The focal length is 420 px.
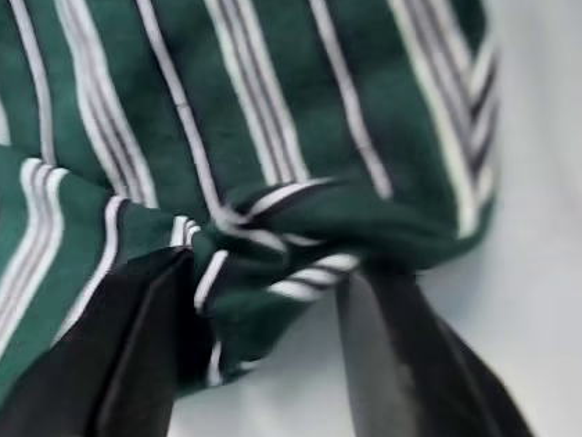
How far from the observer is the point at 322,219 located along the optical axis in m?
0.08

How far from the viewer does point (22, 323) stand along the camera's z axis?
113 millimetres

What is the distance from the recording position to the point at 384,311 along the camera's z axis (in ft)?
0.23

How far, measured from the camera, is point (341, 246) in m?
0.08

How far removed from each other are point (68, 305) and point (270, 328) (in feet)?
0.21

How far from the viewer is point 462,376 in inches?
2.50

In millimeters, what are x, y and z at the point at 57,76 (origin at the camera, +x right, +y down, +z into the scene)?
(-68, -41, 116)

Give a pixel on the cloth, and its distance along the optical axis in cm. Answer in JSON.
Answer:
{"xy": [266, 269], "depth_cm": 8.1}

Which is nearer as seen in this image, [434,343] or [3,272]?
[434,343]

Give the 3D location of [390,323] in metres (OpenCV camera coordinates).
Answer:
(0.015, 0.016, 0.067)

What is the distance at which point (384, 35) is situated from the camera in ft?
0.34

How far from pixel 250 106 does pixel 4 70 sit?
7.9cm

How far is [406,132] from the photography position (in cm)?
10.2

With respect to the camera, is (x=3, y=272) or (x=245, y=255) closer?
(x=245, y=255)

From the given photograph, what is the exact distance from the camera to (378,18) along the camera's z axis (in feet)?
0.34

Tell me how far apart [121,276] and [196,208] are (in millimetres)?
41
